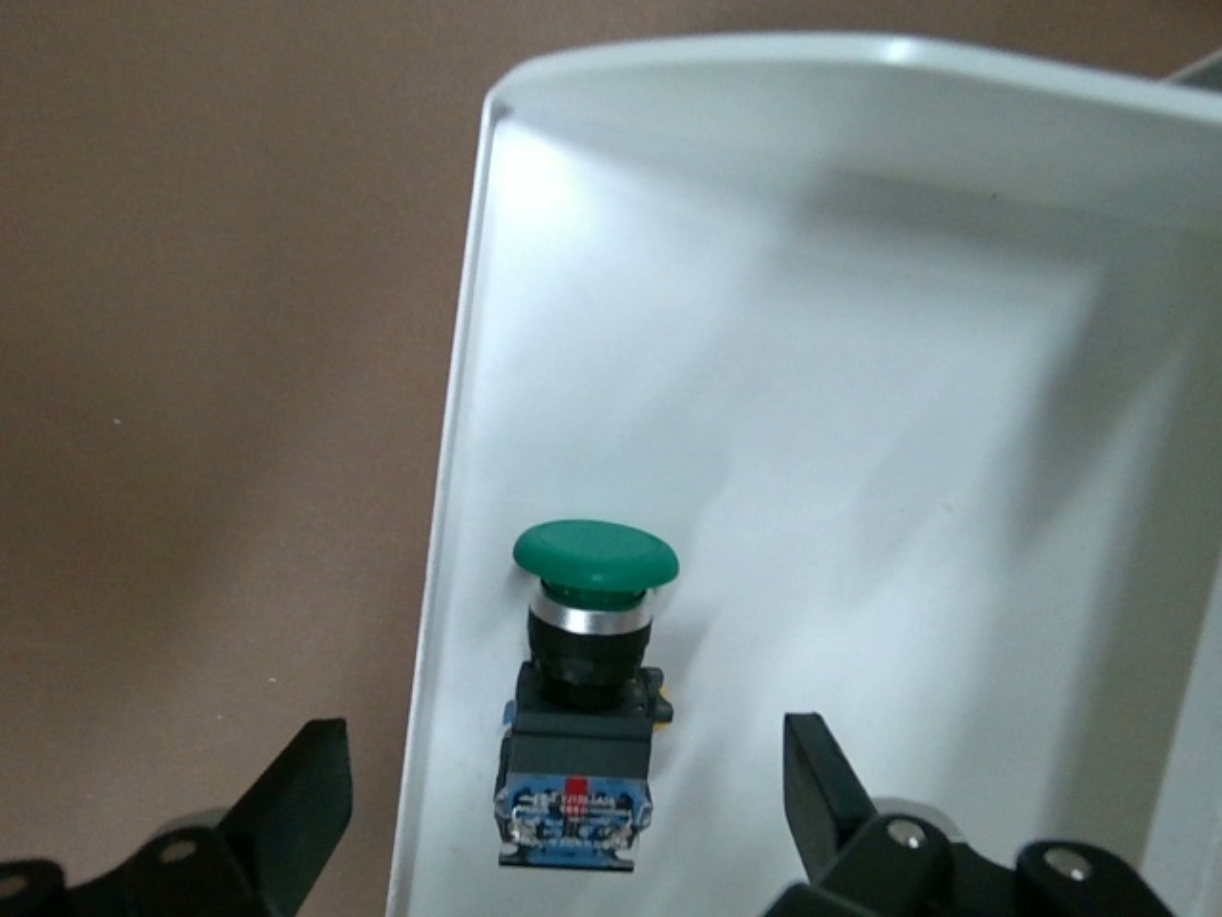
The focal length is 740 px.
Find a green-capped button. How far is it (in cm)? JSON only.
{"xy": [592, 564], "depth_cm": 16.0}
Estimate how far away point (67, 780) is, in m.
0.275
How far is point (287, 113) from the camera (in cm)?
25.0
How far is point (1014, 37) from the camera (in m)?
0.264
